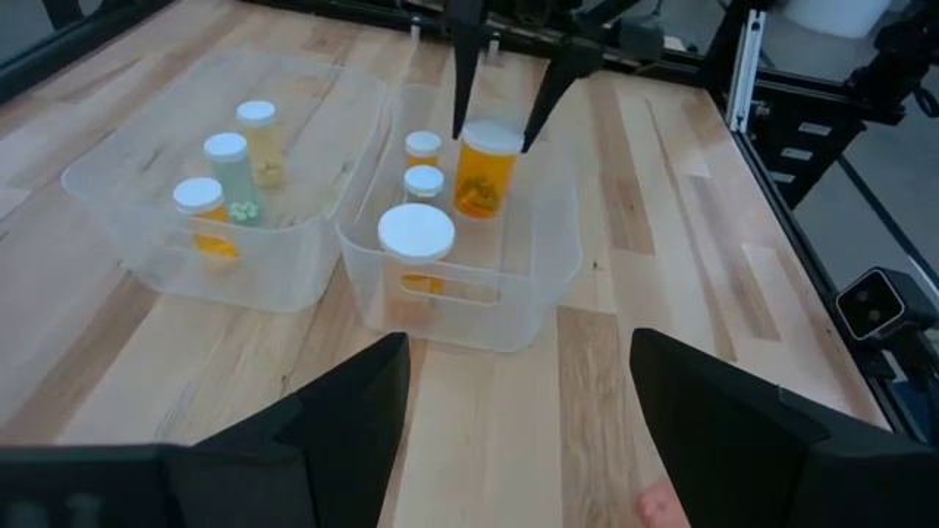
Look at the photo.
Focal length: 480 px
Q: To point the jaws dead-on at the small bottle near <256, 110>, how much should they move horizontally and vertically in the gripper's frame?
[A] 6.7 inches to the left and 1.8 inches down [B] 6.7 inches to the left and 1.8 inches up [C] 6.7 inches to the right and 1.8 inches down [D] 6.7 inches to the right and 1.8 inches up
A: B
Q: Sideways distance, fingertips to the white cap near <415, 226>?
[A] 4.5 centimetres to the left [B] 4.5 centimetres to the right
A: A
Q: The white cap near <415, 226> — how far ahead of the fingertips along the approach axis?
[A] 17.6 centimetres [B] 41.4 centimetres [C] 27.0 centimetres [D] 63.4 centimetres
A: A
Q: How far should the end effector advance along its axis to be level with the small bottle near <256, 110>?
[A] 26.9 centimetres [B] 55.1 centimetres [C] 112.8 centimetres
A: A
